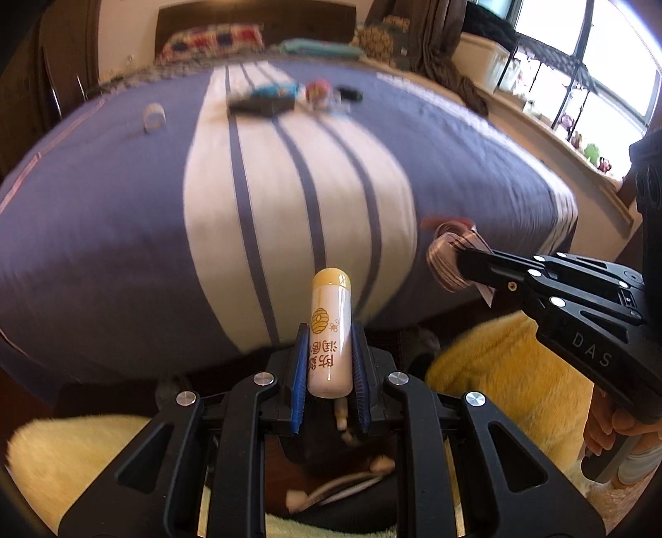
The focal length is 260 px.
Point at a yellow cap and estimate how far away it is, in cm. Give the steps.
Location: (332, 279)
Endpoints: (313, 278), (349, 280)
Size in the image = √((349 − 313)² + (280 − 278)²) = 36 px
Physical size ≈ 1.9 cm
Distance = focal length × physical size ÷ size in the image = 260 × 1.9 ÷ 36 = 13.7 cm
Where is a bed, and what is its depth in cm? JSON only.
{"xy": [123, 186], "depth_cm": 16.5}
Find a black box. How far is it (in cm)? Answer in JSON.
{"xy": [261, 105], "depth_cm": 26.6}
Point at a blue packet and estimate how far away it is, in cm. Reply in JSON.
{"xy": [275, 89], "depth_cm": 32.5}
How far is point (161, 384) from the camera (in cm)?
40.9
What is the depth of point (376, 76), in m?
0.77
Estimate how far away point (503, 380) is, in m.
0.28
